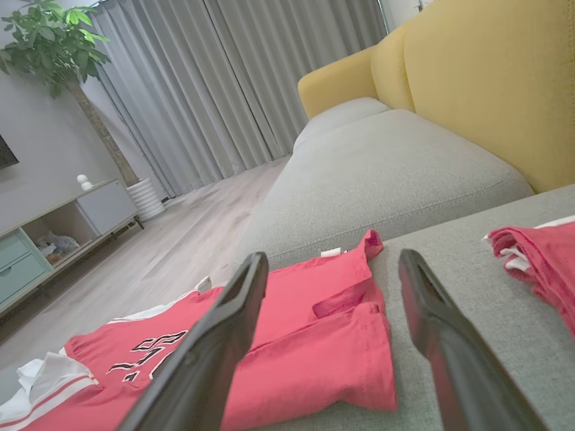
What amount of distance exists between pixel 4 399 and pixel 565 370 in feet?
1.898

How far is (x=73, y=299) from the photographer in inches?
79.13

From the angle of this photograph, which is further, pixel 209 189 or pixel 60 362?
pixel 209 189

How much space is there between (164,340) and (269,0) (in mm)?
3569

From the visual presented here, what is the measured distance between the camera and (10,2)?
2974mm

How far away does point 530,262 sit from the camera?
17.3 cm

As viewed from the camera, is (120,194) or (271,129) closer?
(120,194)

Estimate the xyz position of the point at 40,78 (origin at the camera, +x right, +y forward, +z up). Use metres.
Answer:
(-2.062, 2.989, 1.147)

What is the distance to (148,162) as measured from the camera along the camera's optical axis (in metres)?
3.972

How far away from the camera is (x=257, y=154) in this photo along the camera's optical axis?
12.337 ft

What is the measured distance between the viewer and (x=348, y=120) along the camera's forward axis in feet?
5.480

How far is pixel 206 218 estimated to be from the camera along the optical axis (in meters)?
2.507

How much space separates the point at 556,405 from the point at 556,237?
0.321 feet

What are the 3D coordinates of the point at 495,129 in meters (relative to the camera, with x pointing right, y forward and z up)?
(0.408, 0.599, 0.172)

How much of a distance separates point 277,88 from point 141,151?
1707 mm

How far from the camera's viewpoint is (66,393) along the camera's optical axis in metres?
0.303

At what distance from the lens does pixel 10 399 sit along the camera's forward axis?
1.207ft

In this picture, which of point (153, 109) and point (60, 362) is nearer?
point (60, 362)

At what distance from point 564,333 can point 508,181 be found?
15.19 inches

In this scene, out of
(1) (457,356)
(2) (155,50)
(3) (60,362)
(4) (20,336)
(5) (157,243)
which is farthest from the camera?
(2) (155,50)

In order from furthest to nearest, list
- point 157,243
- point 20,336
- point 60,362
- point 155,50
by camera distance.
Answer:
1. point 155,50
2. point 157,243
3. point 20,336
4. point 60,362

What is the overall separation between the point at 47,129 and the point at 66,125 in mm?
226

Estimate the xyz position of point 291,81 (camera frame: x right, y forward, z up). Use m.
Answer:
(0.051, 3.430, 1.370)
